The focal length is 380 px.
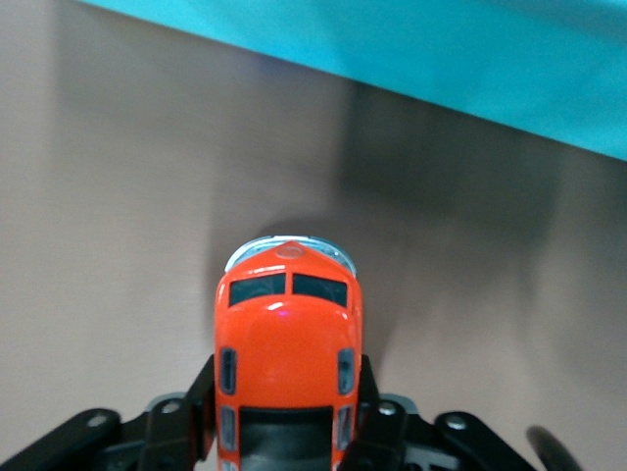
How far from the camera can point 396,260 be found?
0.16 meters

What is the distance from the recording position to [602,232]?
16.2cm

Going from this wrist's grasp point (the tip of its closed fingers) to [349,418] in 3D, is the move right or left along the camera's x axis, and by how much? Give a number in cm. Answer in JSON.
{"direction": "right", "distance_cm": 2.1}

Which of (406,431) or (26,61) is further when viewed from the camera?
(26,61)

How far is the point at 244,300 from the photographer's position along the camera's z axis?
11.6 cm

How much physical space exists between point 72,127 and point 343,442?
0.538 feet

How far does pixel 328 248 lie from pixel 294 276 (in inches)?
1.52

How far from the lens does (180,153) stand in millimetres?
161

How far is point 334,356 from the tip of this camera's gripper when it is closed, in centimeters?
5.8

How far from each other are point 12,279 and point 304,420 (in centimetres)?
14.8

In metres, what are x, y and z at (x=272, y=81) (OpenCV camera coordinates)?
(-0.018, -0.065, 0.158)

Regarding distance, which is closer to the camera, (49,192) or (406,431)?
(406,431)

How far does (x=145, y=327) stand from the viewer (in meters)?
0.17

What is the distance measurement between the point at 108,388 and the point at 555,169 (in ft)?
0.72

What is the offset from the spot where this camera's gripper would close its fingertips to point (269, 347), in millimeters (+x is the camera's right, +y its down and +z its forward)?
(-3, -27, -51)

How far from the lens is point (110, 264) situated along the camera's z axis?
0.17 metres

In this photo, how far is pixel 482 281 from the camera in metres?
0.16

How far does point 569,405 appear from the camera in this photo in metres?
0.17

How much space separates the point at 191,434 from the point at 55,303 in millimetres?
106

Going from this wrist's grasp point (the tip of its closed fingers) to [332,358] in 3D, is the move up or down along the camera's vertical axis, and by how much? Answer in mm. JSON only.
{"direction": "up", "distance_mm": 23}

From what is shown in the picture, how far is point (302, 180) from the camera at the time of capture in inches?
6.36

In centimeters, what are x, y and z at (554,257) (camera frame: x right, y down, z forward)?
(10.4, 0.9, 16.3)

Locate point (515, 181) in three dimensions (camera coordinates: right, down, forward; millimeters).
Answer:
(85, -24, 160)

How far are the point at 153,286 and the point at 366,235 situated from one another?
3.80 inches
